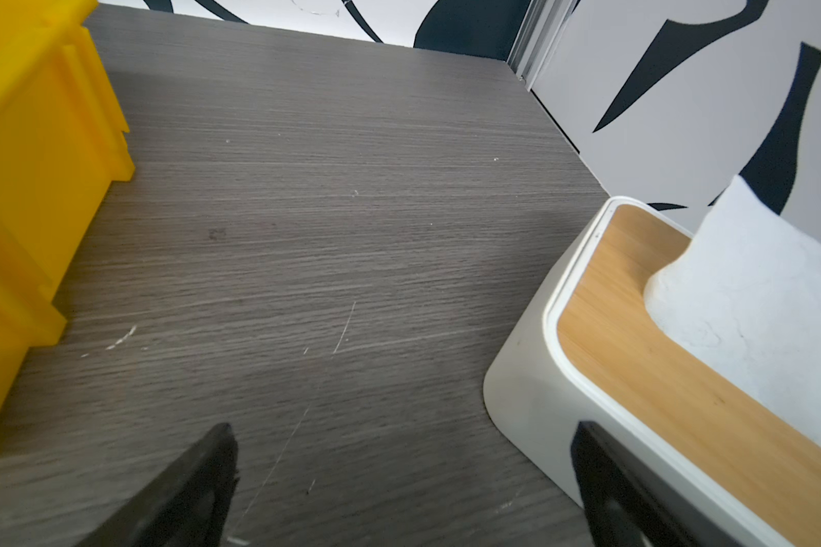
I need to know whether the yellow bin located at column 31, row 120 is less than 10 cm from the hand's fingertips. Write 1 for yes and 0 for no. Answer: 0
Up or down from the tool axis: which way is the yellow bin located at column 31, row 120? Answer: up
